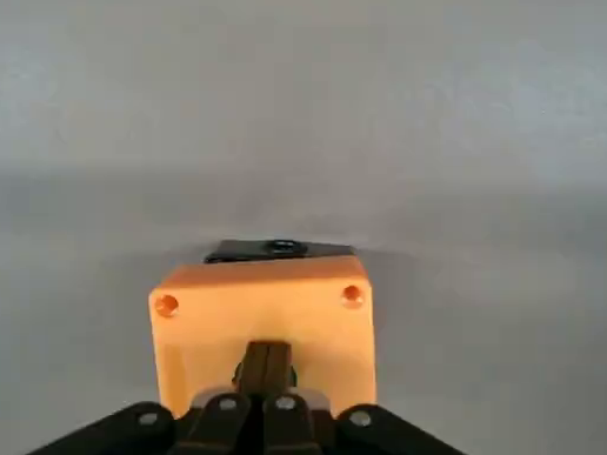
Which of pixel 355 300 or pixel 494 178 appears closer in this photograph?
pixel 355 300

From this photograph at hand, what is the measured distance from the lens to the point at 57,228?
9.12 inches

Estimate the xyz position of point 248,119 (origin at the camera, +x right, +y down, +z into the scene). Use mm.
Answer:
(-27, -53, 223)

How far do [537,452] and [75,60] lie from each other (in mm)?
315

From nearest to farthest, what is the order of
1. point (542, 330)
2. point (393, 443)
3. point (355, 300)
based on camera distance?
1. point (393, 443)
2. point (355, 300)
3. point (542, 330)

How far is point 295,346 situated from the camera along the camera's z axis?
0.161 metres

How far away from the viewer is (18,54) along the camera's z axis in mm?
218

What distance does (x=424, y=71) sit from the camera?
0.720ft

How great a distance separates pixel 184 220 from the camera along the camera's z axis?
0.758 feet

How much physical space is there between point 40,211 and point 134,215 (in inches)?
1.93

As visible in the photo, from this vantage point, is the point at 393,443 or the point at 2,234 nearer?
the point at 393,443

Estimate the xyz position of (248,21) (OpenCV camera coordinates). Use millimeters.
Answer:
(-26, -99, 216)

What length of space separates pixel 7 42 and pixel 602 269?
319 mm

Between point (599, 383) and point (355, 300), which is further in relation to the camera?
point (599, 383)

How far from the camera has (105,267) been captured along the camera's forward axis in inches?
9.25

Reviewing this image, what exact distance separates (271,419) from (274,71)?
0.166 metres

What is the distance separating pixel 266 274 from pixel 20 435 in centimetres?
19.2

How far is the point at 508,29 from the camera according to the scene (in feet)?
0.710

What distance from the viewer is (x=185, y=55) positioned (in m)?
0.218

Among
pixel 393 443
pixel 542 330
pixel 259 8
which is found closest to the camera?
pixel 393 443

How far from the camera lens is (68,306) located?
0.238 meters

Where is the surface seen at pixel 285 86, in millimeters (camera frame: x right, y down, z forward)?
(-9, -69, 221)

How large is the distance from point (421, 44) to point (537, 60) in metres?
0.056
